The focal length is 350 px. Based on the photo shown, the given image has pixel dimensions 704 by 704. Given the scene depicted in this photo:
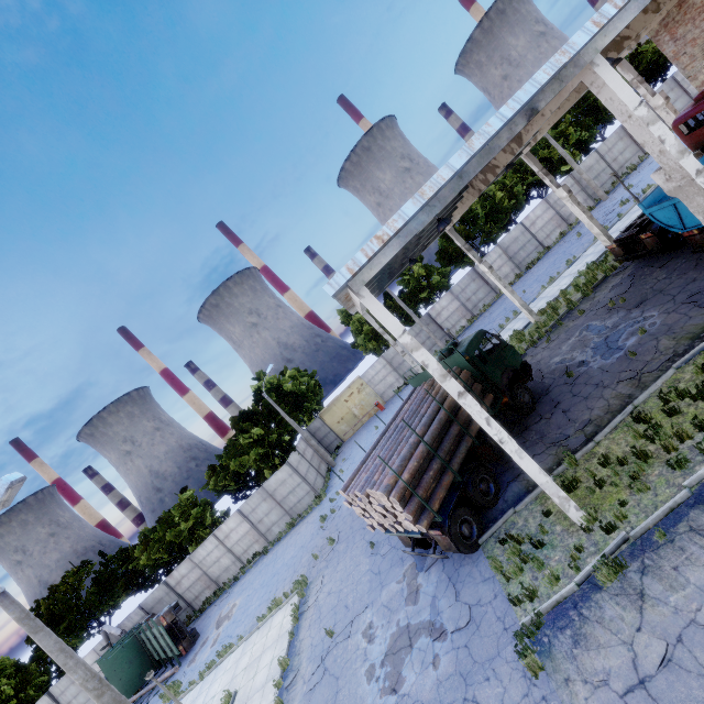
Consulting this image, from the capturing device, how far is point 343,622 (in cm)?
1256

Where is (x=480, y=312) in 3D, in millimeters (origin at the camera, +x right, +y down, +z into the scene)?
(12367, -3768, 33969)

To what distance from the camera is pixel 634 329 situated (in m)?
13.0

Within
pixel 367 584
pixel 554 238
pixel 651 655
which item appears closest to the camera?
pixel 651 655

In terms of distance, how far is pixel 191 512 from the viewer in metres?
29.2

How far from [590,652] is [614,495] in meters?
3.51

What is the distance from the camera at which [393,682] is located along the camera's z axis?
906 cm

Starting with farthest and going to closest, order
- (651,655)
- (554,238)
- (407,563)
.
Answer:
1. (554,238)
2. (407,563)
3. (651,655)

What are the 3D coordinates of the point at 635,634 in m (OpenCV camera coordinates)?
(4.85, 4.83, 6.02)

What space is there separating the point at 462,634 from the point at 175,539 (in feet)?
92.0

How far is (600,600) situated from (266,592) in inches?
745

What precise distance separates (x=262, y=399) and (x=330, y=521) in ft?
52.7

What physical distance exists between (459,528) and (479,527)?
2.14ft

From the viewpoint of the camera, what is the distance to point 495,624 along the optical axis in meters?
8.17

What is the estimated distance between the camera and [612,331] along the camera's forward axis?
46.0 ft

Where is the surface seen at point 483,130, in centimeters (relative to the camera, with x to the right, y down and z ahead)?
(266, -449, 713)

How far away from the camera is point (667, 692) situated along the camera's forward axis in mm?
5266

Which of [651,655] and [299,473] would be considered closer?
[651,655]

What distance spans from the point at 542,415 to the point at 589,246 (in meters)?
17.2

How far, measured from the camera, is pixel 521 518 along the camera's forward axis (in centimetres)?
1005

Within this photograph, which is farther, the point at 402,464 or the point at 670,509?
the point at 402,464

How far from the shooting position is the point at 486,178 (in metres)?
13.6

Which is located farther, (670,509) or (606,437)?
(606,437)
